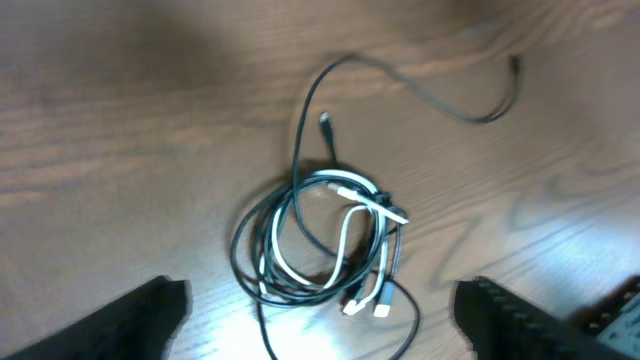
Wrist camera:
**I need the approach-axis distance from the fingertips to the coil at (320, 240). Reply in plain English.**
The approach depth from the fingertips to the coil at (320, 240) is about 198 millimeters.

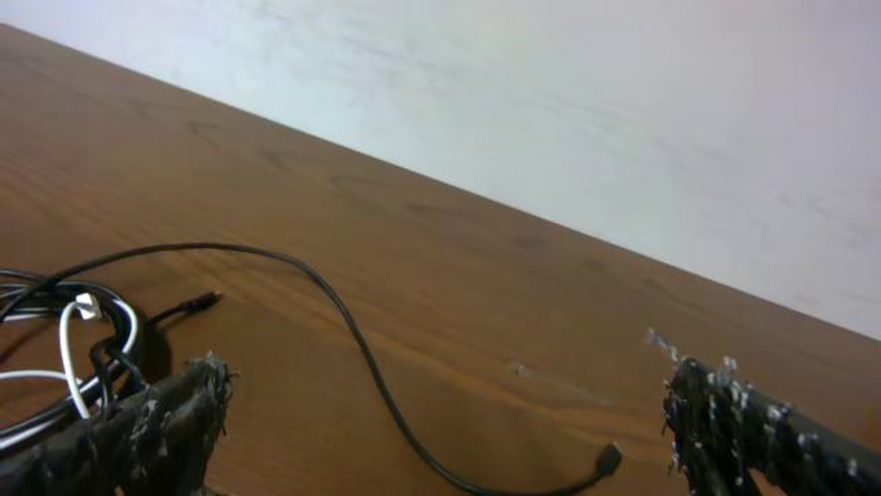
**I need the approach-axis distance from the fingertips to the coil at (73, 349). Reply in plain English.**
The approach depth from the fingertips to the coil at (73, 349) is about 145 millimeters.

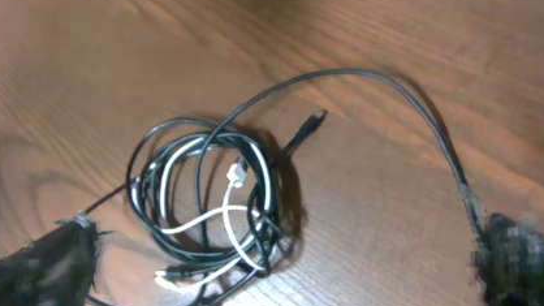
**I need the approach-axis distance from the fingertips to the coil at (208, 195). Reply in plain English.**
The approach depth from the fingertips to the coil at (208, 195) is about 243 millimeters.

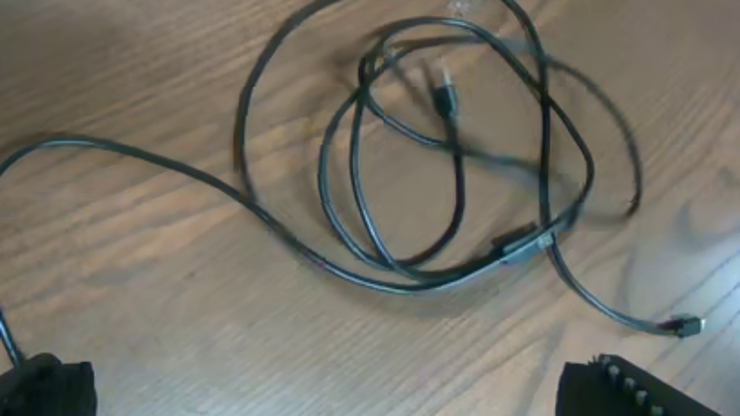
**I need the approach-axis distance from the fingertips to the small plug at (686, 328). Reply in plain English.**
The approach depth from the fingertips to the small plug at (686, 328) is about 264 millimeters.

